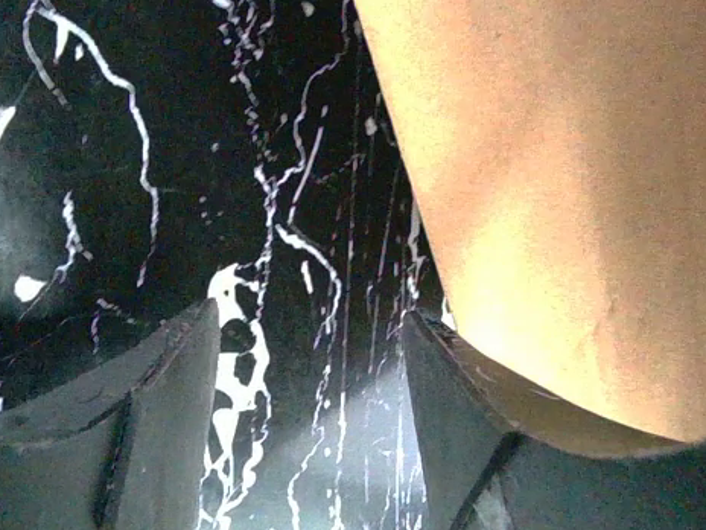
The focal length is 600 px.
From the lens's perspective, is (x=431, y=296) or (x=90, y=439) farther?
(x=431, y=296)

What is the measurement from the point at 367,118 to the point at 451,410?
0.477 feet

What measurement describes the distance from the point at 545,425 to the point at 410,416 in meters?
0.179

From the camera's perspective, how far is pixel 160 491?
0.307ft

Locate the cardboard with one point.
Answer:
[594,150]

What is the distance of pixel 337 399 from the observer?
0.213m

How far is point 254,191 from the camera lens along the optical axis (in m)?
0.179

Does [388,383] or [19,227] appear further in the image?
[388,383]

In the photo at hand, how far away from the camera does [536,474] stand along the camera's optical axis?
0.207ft

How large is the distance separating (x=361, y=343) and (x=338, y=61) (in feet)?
0.335

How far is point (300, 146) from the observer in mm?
193

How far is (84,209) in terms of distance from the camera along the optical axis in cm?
13.7

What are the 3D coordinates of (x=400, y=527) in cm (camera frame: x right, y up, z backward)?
(2.0, -10.8, -24.8)

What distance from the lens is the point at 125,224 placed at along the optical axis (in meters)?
0.145

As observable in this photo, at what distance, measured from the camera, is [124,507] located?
7.7 centimetres

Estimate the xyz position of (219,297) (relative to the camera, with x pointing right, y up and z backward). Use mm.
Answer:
(-38, -9, -169)

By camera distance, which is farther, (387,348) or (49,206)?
(387,348)
